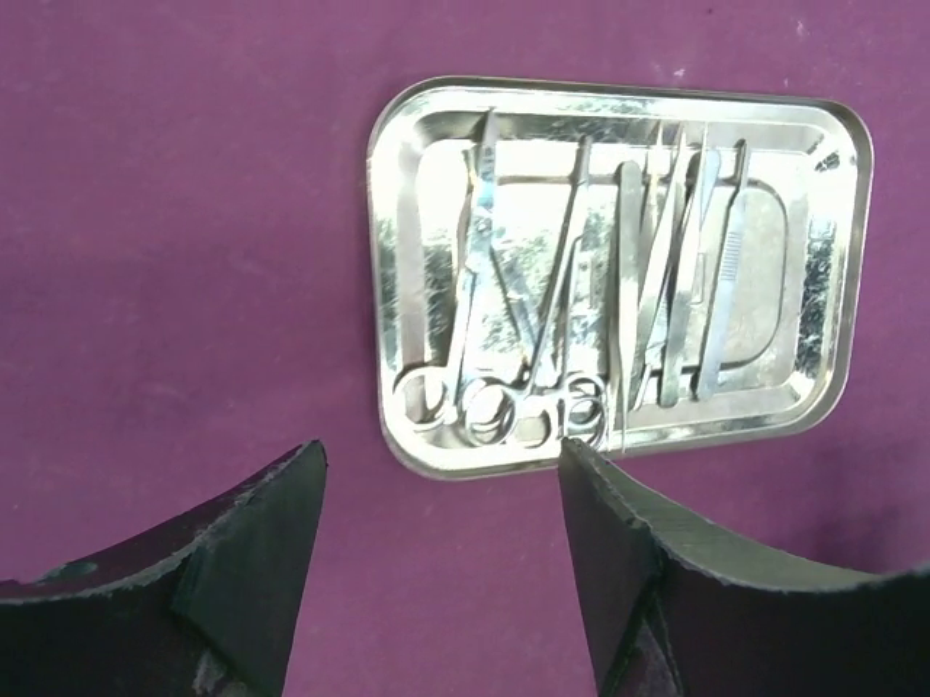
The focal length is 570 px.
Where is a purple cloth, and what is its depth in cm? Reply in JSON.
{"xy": [189, 320], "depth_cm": 21.6}
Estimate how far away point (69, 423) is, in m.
0.211
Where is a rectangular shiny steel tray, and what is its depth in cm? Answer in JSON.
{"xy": [799, 225], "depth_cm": 28.4}
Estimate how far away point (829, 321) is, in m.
0.298
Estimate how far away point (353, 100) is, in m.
0.218
